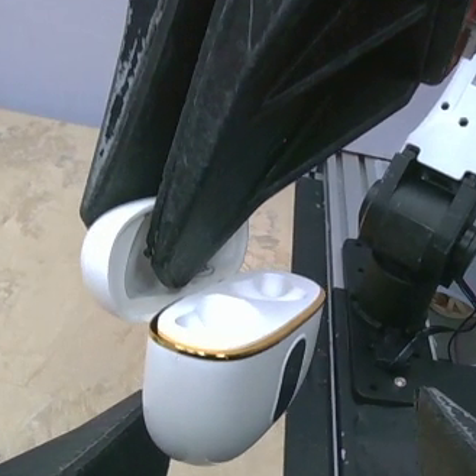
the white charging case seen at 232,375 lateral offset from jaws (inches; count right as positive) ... -0.3
